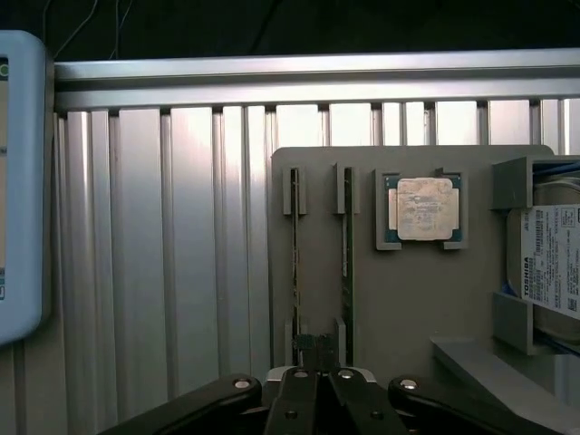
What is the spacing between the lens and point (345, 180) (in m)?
0.242

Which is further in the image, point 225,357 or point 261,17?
point 261,17

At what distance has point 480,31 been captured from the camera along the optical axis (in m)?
1.079

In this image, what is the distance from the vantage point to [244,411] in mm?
93

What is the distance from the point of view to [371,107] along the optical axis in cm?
26.9

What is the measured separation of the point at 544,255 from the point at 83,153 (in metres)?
0.325

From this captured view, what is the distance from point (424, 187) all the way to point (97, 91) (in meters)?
0.252

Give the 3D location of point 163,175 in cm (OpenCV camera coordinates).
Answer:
(-9.6, -3.6, 27.2)

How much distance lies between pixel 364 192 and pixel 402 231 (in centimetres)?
3.9

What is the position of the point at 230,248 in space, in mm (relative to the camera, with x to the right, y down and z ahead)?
(-44, 20, 269)

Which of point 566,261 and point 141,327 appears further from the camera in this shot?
point 141,327

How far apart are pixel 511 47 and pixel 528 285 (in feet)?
3.796

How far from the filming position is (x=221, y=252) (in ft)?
0.885

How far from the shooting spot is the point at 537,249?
0.719 ft

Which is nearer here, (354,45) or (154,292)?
(154,292)

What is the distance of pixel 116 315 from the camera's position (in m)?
0.270

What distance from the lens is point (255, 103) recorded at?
10.63 inches

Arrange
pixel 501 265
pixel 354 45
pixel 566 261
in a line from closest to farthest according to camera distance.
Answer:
pixel 566 261 → pixel 501 265 → pixel 354 45

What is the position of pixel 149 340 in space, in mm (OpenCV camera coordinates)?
(-106, 90, 269)

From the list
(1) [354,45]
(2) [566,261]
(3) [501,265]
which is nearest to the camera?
(2) [566,261]

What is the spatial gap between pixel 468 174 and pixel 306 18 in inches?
39.73

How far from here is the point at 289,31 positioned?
3.535 feet

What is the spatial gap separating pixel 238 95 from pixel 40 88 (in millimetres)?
136
